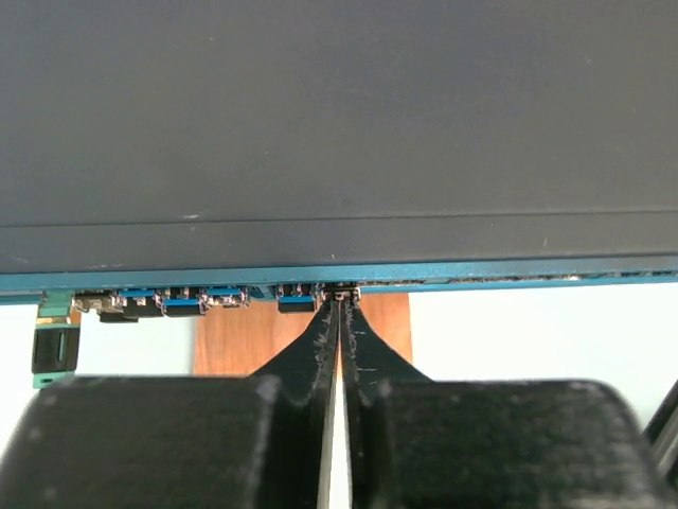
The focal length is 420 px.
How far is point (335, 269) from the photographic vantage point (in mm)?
138

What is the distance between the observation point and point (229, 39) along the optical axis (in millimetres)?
156

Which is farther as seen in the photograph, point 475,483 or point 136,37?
point 136,37

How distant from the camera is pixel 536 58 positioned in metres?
0.167

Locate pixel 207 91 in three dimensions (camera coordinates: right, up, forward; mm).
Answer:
(-49, 60, 149)

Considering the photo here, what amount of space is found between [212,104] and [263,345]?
0.998ft

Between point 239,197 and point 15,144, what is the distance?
0.078 meters

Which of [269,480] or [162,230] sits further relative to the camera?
[162,230]

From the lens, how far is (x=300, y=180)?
0.144 m

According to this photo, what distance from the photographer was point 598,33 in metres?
0.173

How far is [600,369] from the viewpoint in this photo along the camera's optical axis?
0.457m

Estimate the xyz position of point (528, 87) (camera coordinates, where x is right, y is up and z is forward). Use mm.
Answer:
(73, 67, 162)

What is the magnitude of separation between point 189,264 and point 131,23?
9.7 centimetres

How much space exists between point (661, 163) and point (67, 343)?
0.234m

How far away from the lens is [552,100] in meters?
0.162

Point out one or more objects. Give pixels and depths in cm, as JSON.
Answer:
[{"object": "small metal plug", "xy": [341, 292], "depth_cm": 14.6}, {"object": "switch", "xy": [339, 127], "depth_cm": 15.0}]

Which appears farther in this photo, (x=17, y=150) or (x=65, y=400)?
(x=17, y=150)

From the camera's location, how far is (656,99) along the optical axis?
0.548 feet
